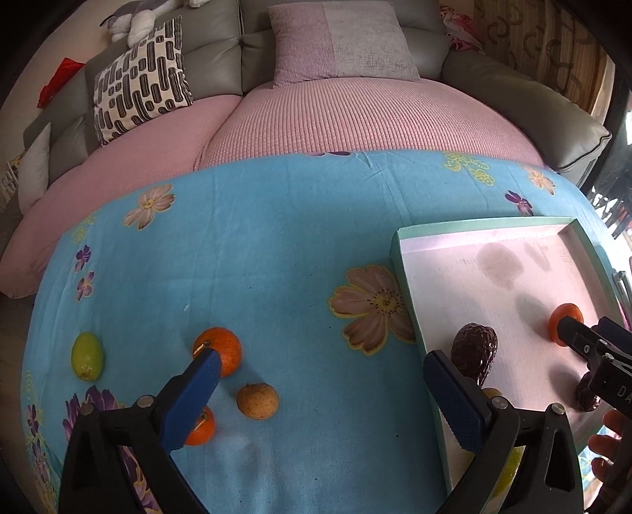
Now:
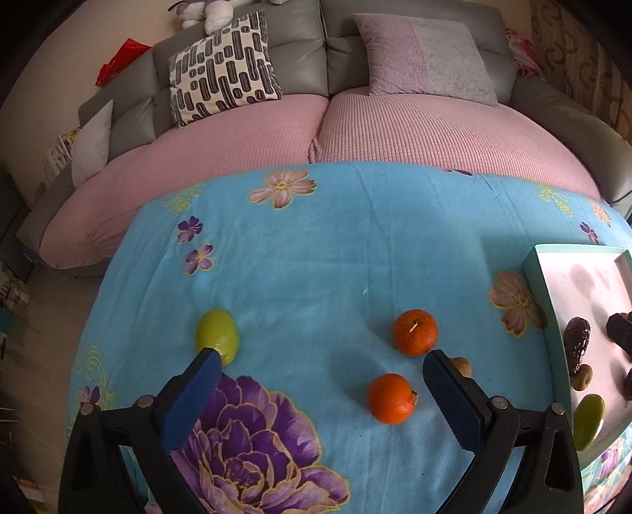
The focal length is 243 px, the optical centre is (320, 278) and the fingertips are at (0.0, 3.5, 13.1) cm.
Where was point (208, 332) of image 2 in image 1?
[77, 353]
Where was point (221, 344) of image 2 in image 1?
[85, 363]
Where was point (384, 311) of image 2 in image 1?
[200, 328]
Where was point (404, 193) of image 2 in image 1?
[251, 192]
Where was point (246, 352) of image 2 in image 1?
[107, 369]
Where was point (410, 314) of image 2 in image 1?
[206, 333]
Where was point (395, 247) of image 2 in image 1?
[223, 256]
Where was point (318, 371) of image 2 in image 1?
[147, 387]
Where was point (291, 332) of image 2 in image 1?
[133, 350]
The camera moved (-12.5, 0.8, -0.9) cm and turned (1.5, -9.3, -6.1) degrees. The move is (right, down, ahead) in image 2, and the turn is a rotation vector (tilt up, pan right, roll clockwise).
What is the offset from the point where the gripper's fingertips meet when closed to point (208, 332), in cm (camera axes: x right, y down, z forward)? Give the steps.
Match in image 1: (77, 353)
Lens distortion: too large to triangulate
Estimated depth ~ 17.7 cm
Right of the camera ~ -9.0 cm
Down from the camera ~ 4.3 cm
From the fingertips = (right, down, depth) - fingertips = (-9.0, 4.3, 17.7) - (0.0, 3.5, 13.1) = (-9.0, 0.8, 4.6) cm
Between the fingers? no
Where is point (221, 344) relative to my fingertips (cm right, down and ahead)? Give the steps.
Match in image 1: (85, 363)
Lens distortion: too large to triangulate
Estimated depth ~ 17.7 cm
Right of the camera ~ -7.9 cm
Down from the camera ~ 5.2 cm
From the fingertips = (right, down, depth) - fingertips = (-7.9, 5.2, 17.7) - (0.0, 3.5, 13.1) = (-7.9, 1.7, 4.6) cm
Between the fingers? no
